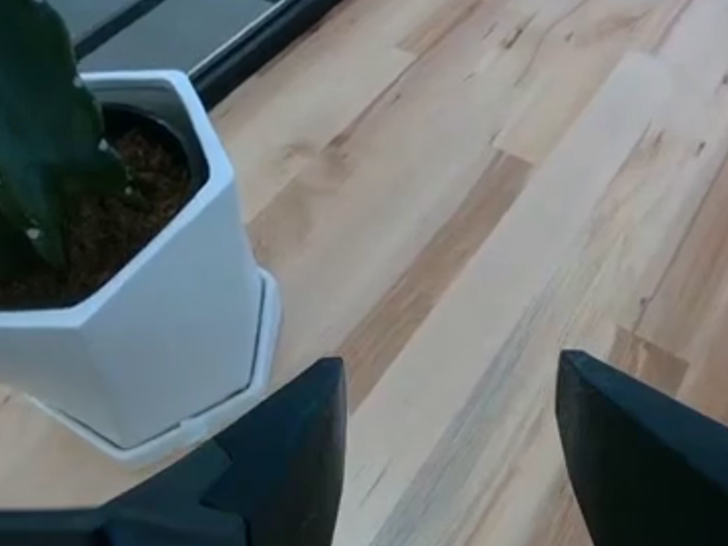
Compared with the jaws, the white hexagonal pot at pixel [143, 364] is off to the left.
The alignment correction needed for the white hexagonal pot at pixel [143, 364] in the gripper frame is 0.105 m to the left and 0.064 m down.
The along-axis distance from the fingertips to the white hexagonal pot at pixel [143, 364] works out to 0.125 m.
